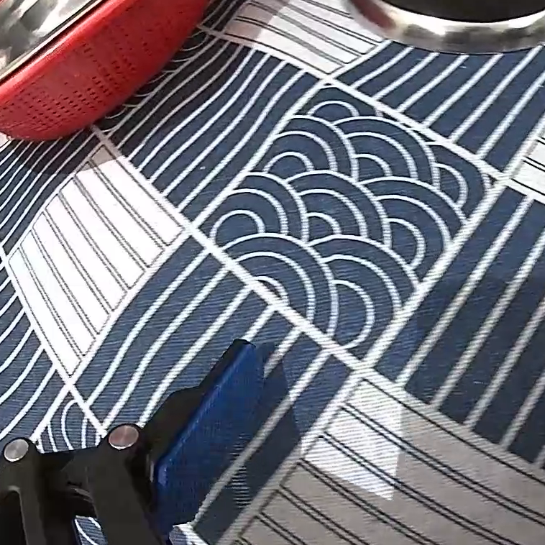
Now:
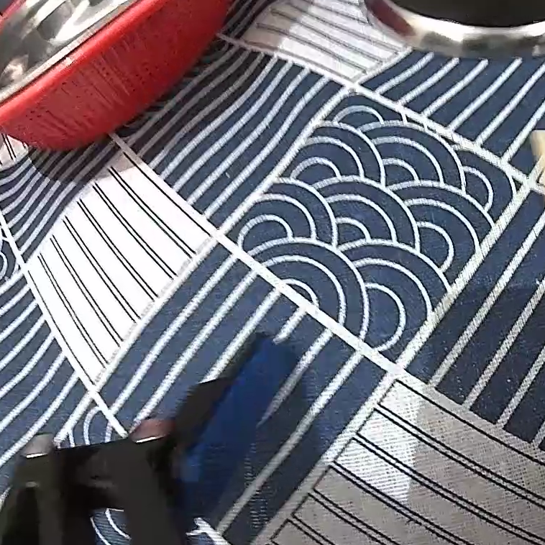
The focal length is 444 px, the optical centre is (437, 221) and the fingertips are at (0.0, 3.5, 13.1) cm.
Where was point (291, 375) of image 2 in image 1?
[260, 374]
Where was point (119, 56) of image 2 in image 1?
[100, 47]
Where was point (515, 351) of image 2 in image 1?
[485, 351]
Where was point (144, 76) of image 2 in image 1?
[124, 67]
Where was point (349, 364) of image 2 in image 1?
[316, 362]
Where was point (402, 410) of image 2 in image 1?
[369, 409]
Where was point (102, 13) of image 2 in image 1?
[83, 3]
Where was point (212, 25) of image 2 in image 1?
[193, 16]
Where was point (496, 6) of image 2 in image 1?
[478, 0]
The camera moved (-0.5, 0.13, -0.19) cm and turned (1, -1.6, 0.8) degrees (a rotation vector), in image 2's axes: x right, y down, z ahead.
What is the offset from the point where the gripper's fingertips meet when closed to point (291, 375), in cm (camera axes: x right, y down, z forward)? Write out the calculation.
In image 1: (260, 374)
Lens distortion: too large to triangulate
Depth by eye ≈ 11.6 cm
Right of the camera ≈ -4.1 cm
Down from the camera ≈ 4.4 cm
Offset = (right, down, depth) - fingertips = (-4.1, 4.4, 11.6) - (0.0, 3.5, 13.1) = (-4.1, 0.9, -1.5) cm
Between the fingers? maybe
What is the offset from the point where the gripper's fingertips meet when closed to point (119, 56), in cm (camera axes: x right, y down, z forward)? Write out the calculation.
In image 1: (100, 47)
Lens distortion: too large to triangulate
Depth by eye ≈ 11.8 cm
Right of the camera ≈ -11.1 cm
Down from the camera ≈ -5.8 cm
Offset = (right, down, depth) - fingertips = (-11.1, -5.8, 11.8) - (0.0, 3.5, 13.1) = (-11.1, -9.3, -1.3) cm
Between the fingers? no
